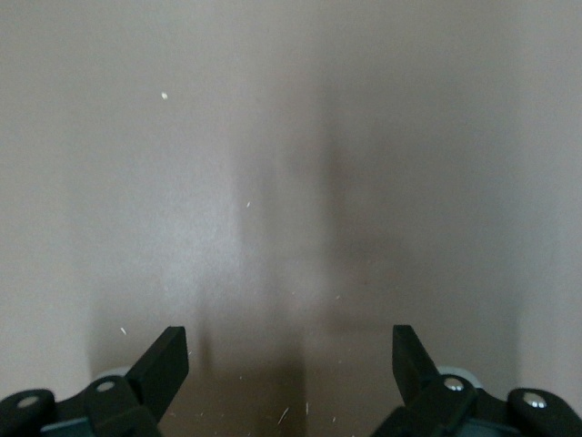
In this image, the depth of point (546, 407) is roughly 9.2 centimetres.
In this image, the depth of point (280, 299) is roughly 28.7 centimetres.
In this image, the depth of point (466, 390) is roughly 10.2 centimetres.
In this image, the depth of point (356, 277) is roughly 28.7 centimetres.
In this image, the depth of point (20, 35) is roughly 25.9 centimetres.
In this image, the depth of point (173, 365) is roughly 14.0 centimetres.
